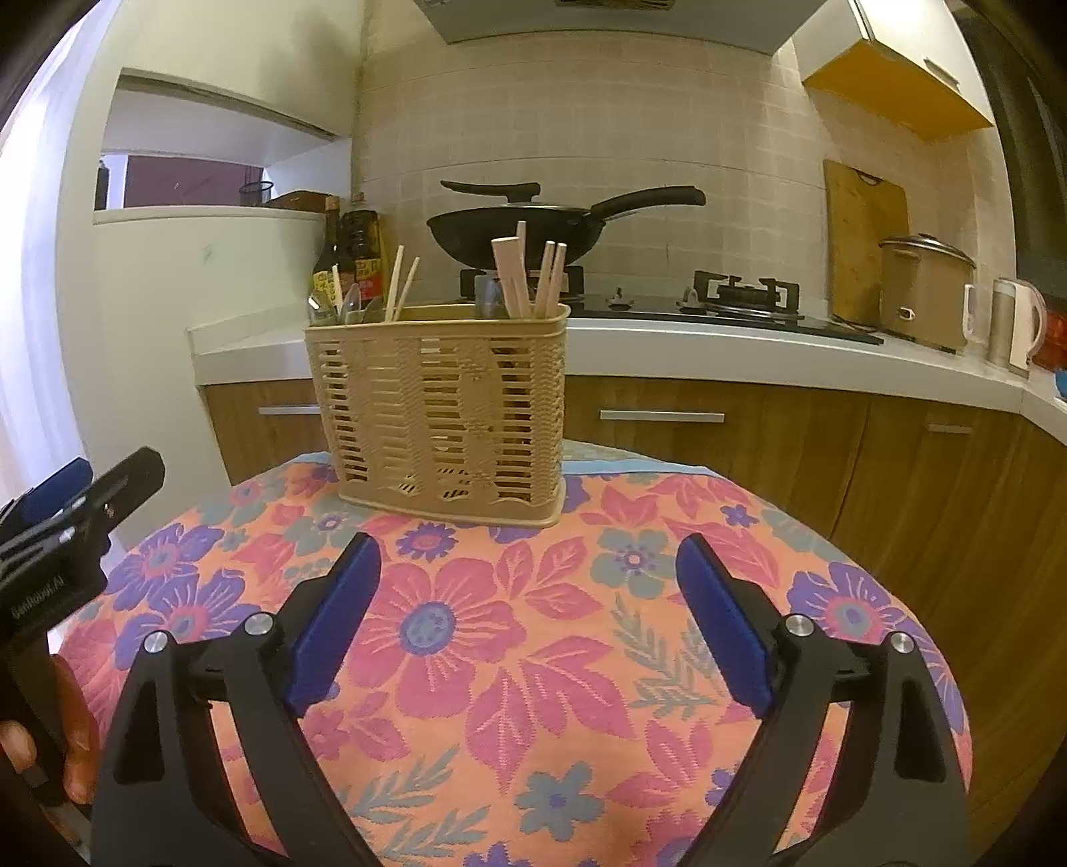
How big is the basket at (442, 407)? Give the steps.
Real size: about 16.3 cm
Edges: (437, 305), (437, 519)
Size in pixels = 519 - 305 = 214 px
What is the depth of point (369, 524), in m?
0.29
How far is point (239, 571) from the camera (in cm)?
22.4
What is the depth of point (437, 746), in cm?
13.6
